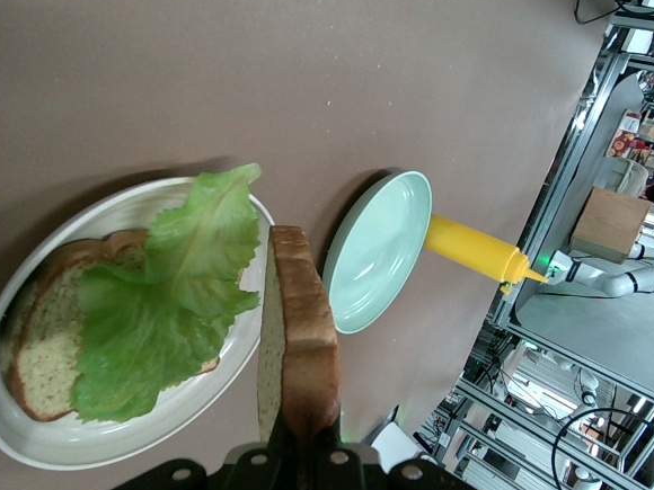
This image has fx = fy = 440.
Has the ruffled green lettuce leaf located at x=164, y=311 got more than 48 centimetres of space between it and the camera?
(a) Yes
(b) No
(b) No
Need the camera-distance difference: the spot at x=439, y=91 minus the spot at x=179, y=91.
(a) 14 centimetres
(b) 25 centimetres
(b) 25 centimetres
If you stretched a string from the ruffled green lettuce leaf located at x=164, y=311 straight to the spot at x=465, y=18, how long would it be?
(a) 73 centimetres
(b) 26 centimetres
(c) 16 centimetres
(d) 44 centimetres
(d) 44 centimetres
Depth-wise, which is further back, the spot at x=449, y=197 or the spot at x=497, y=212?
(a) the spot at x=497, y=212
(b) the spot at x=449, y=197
(a) the spot at x=497, y=212
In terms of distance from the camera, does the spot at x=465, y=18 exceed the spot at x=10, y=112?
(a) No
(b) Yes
(b) Yes
